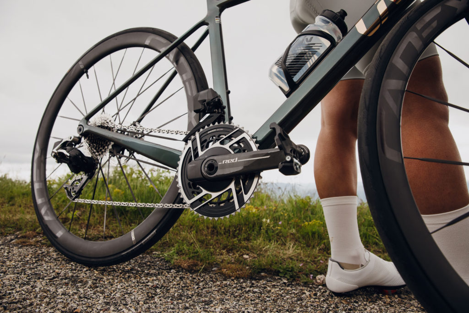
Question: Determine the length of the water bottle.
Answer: 218 mm.

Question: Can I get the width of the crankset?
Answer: It's about 191 mm across.

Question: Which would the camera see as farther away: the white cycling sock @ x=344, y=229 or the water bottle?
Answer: That's the white cycling sock.

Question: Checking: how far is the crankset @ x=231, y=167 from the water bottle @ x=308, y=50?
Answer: 302 mm or so.

